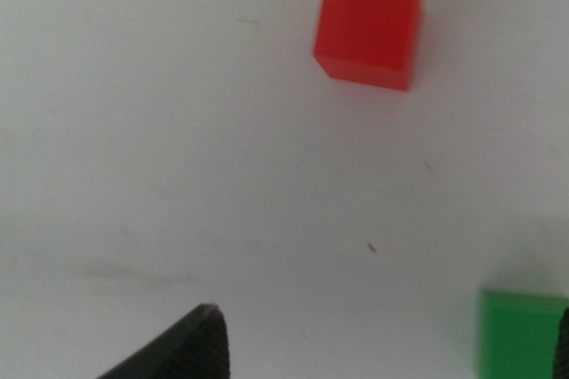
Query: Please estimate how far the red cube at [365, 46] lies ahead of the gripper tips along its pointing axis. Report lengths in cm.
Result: Approx. 17.6 cm
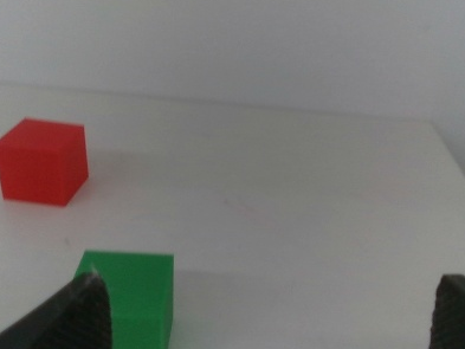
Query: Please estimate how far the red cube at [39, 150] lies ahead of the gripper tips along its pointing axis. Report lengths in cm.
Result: Approx. 28.5 cm
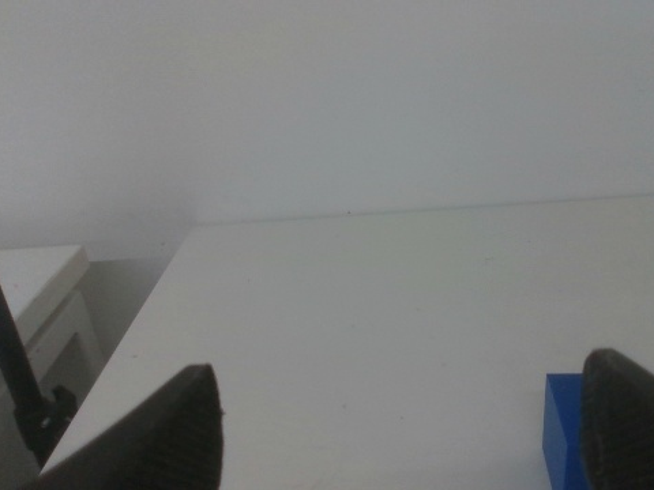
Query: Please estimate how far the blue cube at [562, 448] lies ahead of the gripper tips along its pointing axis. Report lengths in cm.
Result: Approx. 13.7 cm
